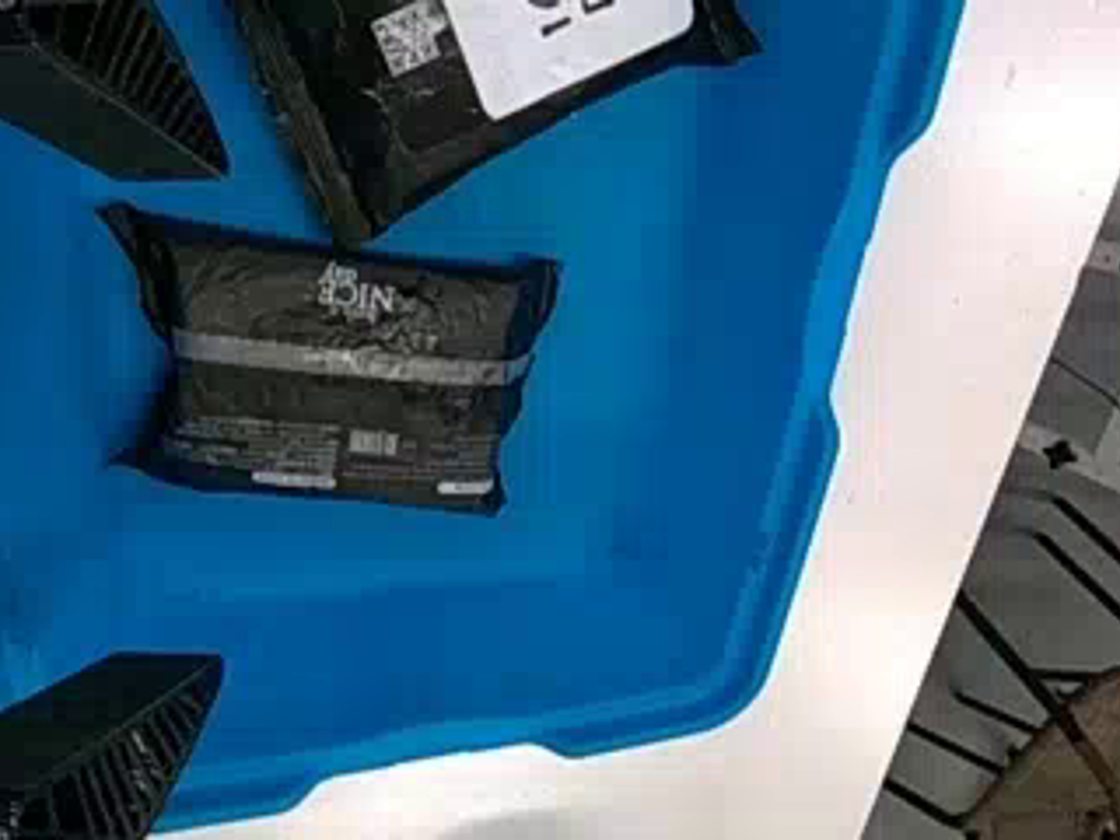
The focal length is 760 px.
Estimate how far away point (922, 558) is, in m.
0.391
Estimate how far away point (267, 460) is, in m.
0.227
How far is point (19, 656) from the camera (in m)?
0.188
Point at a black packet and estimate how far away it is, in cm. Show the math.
Position in the image: (358, 358)
Opposite edges: (299, 494), (329, 251)
Apparent span = sqrt((329 - 299)^2 + (494 - 251)^2) = 245 px
Physical span: about 7.5 cm
Depth = focal length * physical span / apparent span = 760 * 7.5 / 245 = 23.3 cm
